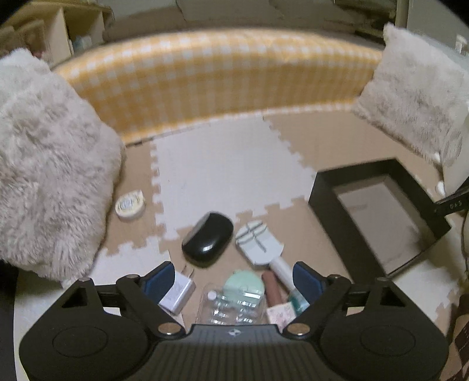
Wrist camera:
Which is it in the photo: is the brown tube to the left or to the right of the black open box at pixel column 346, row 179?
left

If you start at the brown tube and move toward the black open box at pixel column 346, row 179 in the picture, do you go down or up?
up

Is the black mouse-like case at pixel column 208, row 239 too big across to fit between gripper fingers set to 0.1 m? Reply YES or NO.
NO

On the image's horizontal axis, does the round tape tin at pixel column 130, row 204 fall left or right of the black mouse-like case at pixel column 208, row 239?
left

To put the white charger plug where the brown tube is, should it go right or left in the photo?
right

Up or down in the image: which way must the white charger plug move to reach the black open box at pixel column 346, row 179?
up

